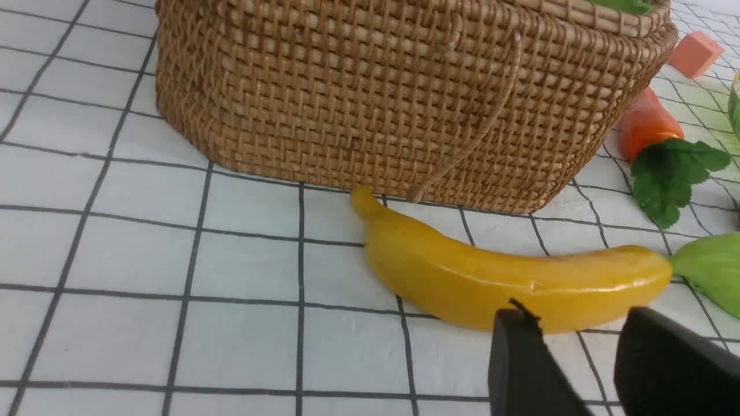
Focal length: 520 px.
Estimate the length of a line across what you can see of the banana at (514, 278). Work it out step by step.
Real size ≈ 14.0 cm
Endpoints: (363, 246), (639, 305)
Size in pixels = √((639 − 363)² + (305 − 246)²) = 282 px
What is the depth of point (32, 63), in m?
0.295
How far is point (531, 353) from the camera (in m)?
0.096
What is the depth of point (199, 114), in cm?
26.4
